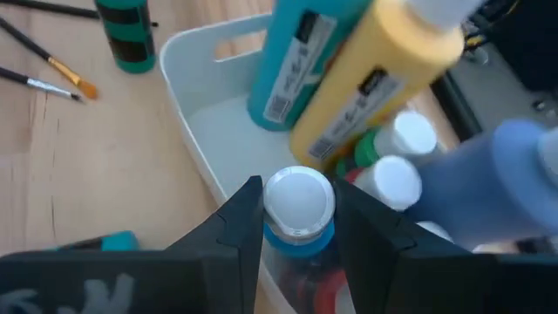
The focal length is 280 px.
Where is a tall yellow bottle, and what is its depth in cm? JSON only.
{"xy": [404, 46], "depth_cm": 12.4}
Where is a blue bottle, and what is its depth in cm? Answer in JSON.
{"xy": [489, 197], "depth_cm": 11.7}
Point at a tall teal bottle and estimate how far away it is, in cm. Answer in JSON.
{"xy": [312, 23], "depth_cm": 14.9}
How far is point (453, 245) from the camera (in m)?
0.061
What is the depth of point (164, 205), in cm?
20.4
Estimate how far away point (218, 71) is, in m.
0.211
